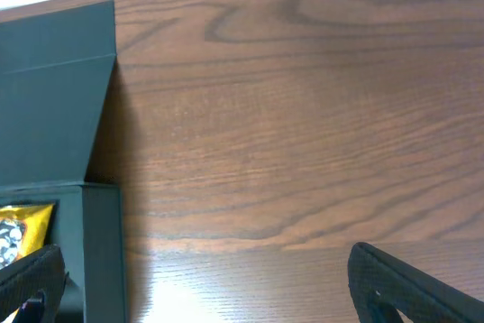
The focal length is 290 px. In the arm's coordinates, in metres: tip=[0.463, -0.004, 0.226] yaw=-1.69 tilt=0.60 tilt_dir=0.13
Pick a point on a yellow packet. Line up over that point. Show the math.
Yellow packet: at (7, 227)
Spot straight below the gripper: (238, 221)
Offset right in the picture ≈ -0.262 m
Offset up in the picture ≈ -0.009 m
Picture right, in the arm's axes = (cos(yaw), sin(yaw)) = (cos(-1.69), sin(-1.69)) = (-0.119, -0.993)
Picture up, in the arm's axes = (-sin(yaw), cos(yaw)) = (0.993, -0.119)
Move = offset right * picture right + offset up * picture up = -0.262 * (-0.119, -0.993) + (-0.009) * (0.993, -0.119) = (0.022, 0.261) m
New position = tip + move = (0.463, -0.004) + (0.022, 0.261) = (0.485, 0.257) m
Distance to move = sqrt(0.022^2 + 0.261^2) = 0.262 m
Lined up before moving (within 0.02 m)? 0.262 >= 0.02, so no
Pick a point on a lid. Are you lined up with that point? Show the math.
Lid: at (17, 145)
Spot straight below the gripper: (238, 221)
Offset right in the picture ≈ -0.233 m
Offset up in the picture ≈ 0.080 m
Picture right, in the arm's axes = (cos(yaw), sin(yaw)) = (cos(-1.69), sin(-1.69)) = (-0.119, -0.993)
Picture up, in the arm's axes = (-sin(yaw), cos(yaw)) = (0.993, -0.119)
Move = offset right * picture right + offset up * picture up = -0.233 * (-0.119, -0.993) + 0.080 * (0.993, -0.119) = (0.107, 0.222) m
New position = tip + move = (0.463, -0.004) + (0.107, 0.222) = (0.570, 0.218) m
Distance to move = sqrt(0.107^2 + 0.222^2) = 0.246 m
Lined up (within 0.02 m)? 0.246 >= 0.02, so no
